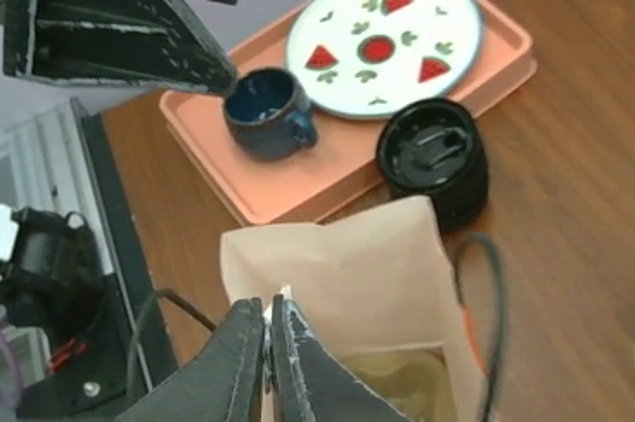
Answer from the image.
how wide would u say the dark blue mug is
(Unit: millimetres) Number only.
Answer:
81
Range to the plate (millimetres)? Number only.
Answer:
728
Checking: how far is the tray from my camera right now (millimetres)? Number only.
Answer:
670
